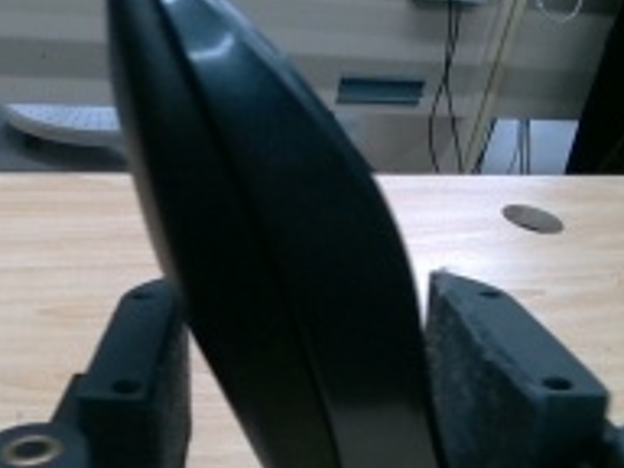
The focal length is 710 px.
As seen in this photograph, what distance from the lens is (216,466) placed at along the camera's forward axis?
30.1 cm

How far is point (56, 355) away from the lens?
0.345 metres

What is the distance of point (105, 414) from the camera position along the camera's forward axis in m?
0.069

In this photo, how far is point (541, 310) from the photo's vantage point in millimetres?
471

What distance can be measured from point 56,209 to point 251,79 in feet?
1.468

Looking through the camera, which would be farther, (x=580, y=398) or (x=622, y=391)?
(x=622, y=391)

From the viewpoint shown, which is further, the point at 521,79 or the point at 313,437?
the point at 521,79

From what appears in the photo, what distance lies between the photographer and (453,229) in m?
0.558

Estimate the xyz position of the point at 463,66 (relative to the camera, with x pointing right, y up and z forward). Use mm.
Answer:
(345, 387, 1728)

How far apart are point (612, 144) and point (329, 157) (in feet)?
5.309

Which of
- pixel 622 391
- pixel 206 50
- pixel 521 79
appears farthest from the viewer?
pixel 521 79

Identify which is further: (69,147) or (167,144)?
(69,147)

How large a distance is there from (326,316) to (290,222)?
0.010m

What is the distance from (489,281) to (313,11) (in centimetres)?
118.4

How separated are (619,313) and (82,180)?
1.276ft

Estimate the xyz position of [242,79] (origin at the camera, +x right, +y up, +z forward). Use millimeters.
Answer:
(-6, 14, 65)

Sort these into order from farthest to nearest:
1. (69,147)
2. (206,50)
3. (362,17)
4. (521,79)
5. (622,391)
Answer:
(69,147) > (521,79) > (362,17) > (622,391) > (206,50)

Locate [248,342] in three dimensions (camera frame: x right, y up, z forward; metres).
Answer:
(-0.007, -0.011, 0.071)

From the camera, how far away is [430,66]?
5.581ft

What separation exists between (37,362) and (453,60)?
1.519m

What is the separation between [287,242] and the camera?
2.61 inches

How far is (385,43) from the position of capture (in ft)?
5.392

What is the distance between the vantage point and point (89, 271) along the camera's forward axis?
1.370ft
